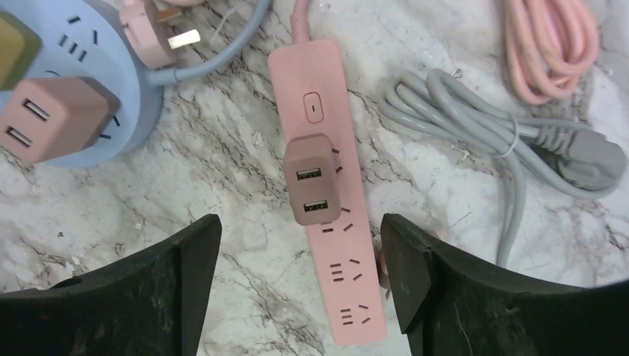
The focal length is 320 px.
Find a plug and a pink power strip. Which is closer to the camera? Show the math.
Plug: pixel (59, 109), depth ≈ 15.4 cm
Pink power strip: pixel (304, 63), depth ≈ 19.0 cm
Compare the depths: 15.4 < 19.0
Closer: plug
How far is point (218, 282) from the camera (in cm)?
27.4
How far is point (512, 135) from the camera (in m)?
0.20
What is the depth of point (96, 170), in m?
0.24
